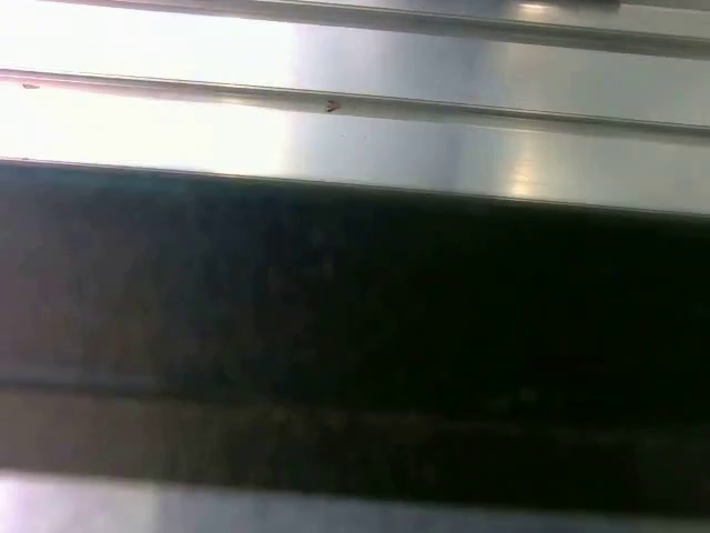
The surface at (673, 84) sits 195 mm from the camera.
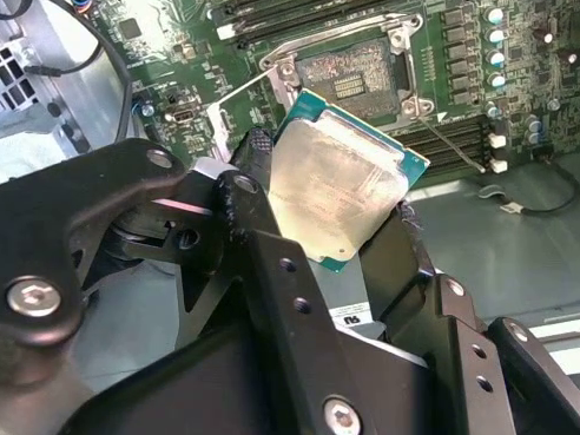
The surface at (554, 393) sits 94 mm from the camera.
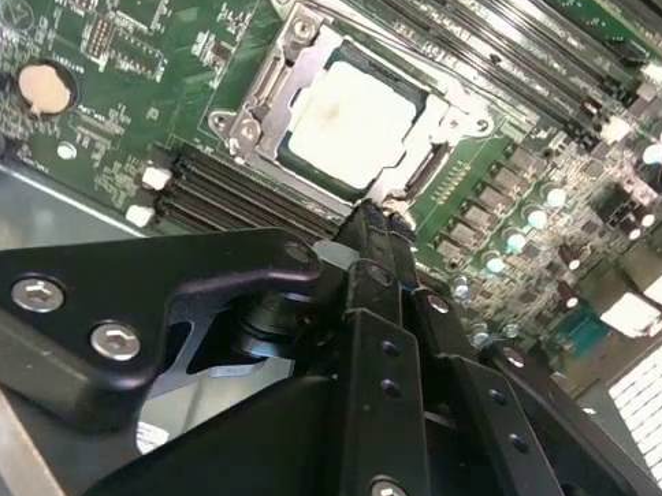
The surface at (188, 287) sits 87 mm from the camera.
